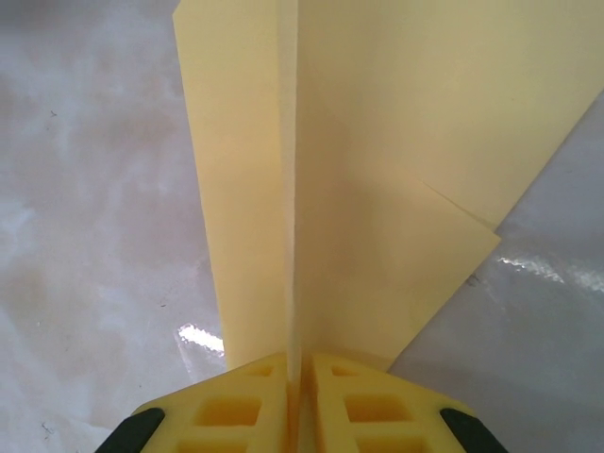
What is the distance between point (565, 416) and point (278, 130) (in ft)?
0.298

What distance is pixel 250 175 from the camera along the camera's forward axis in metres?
0.096

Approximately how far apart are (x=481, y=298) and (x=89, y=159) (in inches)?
4.54

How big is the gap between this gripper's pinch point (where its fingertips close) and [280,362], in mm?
14

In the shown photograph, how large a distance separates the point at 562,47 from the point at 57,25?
13.8 centimetres

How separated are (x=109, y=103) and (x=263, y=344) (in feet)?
0.275

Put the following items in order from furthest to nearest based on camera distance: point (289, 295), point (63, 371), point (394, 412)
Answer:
point (63, 371)
point (289, 295)
point (394, 412)

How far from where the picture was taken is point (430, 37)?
8.2 centimetres

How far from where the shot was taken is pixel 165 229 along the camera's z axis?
105 millimetres

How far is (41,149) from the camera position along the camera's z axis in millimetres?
118

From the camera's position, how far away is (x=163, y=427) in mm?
59

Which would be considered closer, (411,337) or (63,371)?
(411,337)

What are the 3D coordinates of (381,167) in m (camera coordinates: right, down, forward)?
(0.018, -0.015, 0.085)

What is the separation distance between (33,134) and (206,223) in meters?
0.069

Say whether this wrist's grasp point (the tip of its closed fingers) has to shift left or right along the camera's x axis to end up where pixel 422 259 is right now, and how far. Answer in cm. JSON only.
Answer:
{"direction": "right", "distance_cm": 2.6}

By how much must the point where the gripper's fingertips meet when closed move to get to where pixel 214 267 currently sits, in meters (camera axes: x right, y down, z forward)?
(-0.024, -0.025, 0.007)

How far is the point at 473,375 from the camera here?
0.083 m

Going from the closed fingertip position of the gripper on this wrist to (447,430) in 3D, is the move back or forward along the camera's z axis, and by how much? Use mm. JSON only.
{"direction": "back", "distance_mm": 36}

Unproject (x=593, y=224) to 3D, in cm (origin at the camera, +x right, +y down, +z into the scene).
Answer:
(6.0, -0.1, 7.6)

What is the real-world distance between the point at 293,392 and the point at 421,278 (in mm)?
38

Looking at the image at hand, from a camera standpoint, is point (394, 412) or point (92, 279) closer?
point (394, 412)

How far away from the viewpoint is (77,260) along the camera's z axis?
114 mm

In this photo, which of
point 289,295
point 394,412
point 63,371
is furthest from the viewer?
point 63,371

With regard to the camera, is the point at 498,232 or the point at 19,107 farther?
the point at 19,107

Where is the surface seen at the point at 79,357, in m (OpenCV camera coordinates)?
(-0.069, 0.039, 0.114)

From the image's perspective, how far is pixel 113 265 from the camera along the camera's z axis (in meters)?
0.110

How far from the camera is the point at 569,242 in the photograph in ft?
0.254
